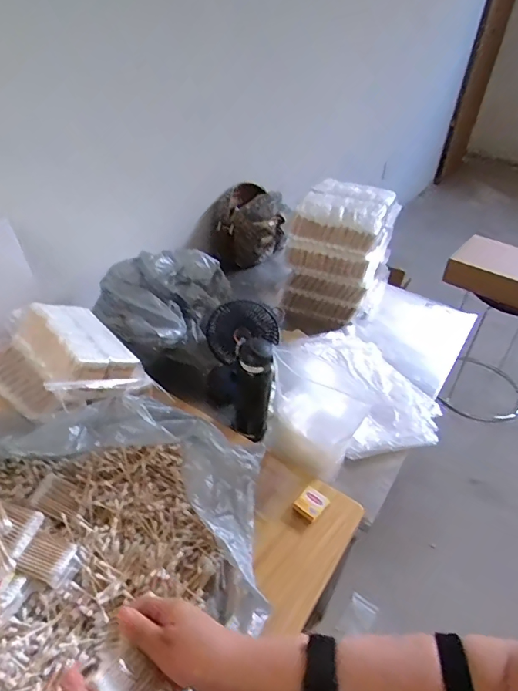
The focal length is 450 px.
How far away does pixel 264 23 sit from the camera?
0.938 m

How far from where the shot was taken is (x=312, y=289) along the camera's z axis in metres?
1.210

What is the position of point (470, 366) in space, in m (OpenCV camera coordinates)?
(0.880, 0.088, 1.865)

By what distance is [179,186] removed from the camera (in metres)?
1.604

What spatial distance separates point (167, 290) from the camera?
1004mm

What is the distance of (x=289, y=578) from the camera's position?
0.655m

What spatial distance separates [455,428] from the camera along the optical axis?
1.567m

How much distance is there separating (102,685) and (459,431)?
144.9 cm

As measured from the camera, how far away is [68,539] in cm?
60.2

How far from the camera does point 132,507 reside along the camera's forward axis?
64.4 centimetres

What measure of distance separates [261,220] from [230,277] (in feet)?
0.726

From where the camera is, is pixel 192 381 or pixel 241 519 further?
pixel 192 381

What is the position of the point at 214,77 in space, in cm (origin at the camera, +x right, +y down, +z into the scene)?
(-11.8, -71.4, 119.5)

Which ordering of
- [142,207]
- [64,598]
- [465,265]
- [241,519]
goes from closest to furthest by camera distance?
1. [64,598]
2. [241,519]
3. [465,265]
4. [142,207]

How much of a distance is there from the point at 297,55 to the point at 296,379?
69.2 cm

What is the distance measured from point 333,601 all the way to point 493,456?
0.761 metres

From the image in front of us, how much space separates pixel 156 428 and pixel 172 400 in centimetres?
19.1

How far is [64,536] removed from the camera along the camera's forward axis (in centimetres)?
61.0

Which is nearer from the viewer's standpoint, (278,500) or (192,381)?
(278,500)

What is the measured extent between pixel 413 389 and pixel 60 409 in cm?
72.7

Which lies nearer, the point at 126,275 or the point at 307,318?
the point at 126,275

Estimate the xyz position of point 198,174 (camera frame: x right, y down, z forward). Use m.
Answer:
(-0.208, -0.586, 1.539)

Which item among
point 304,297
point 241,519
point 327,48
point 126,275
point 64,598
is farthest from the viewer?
point 304,297
